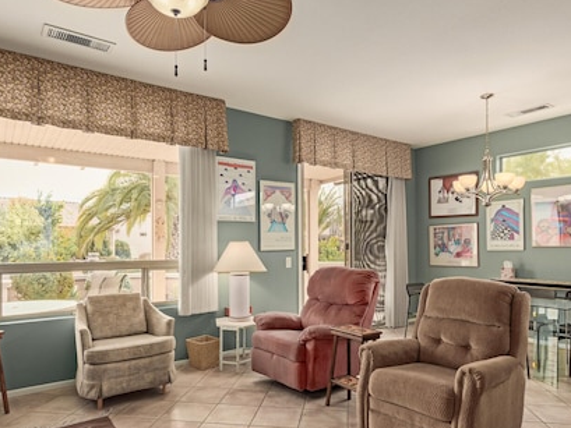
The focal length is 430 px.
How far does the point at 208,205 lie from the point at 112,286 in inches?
49.9

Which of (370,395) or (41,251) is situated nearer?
(370,395)

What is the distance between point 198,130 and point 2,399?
2926 mm

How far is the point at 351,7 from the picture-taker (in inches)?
114

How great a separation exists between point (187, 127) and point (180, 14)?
264 centimetres

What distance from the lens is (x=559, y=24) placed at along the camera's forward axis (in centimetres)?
311

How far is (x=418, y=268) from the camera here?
6.77 metres

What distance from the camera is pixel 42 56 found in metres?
3.63

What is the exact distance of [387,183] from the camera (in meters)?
6.51

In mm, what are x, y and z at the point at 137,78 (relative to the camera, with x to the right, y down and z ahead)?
(-1376, -1247, 4105)

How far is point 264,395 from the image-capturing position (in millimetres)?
3514

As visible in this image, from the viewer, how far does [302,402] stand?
3369 millimetres

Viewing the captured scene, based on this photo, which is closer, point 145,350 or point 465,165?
point 145,350

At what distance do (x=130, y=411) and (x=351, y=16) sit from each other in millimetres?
3267

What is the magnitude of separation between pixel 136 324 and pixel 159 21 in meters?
2.68

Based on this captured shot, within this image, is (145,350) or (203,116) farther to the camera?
(203,116)

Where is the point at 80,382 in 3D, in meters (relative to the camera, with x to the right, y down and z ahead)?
(-1.61, 1.33, 3.29)

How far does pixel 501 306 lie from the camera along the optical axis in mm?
2621

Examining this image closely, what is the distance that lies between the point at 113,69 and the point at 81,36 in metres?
0.59

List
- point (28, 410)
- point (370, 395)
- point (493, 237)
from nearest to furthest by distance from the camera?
point (370, 395) < point (28, 410) < point (493, 237)

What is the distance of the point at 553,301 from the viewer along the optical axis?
3852 millimetres

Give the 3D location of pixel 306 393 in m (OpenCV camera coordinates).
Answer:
(0.18, 1.55, 3.58)

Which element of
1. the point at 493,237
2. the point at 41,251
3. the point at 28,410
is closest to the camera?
the point at 28,410
